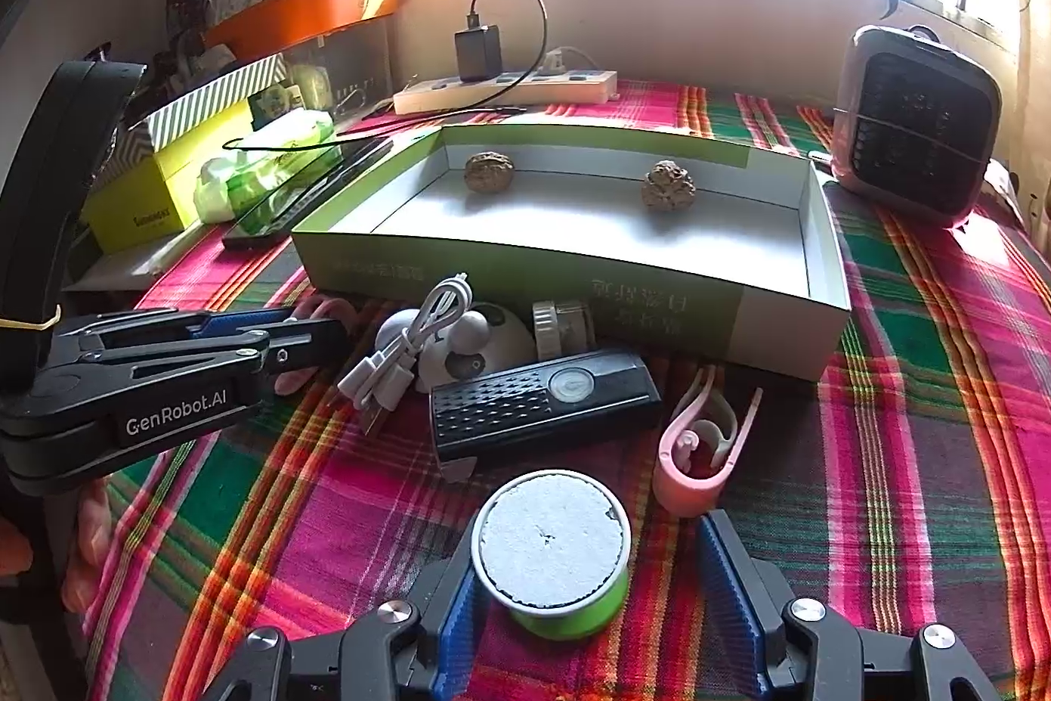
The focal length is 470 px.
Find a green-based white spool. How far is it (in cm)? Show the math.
Pixel: (550, 536)
Endpoints: (471, 555), (629, 555)
Apparent size = 629 - 471 = 158 px
True size ≈ 3.3 cm
Distance = focal length × true size / apparent size = 470 × 3.3 / 158 = 9.8 cm
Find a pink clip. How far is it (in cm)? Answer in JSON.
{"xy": [684, 495], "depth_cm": 12.0}
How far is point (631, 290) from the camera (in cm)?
15.3
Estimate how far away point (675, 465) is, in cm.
13.1
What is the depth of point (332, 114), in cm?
45.1
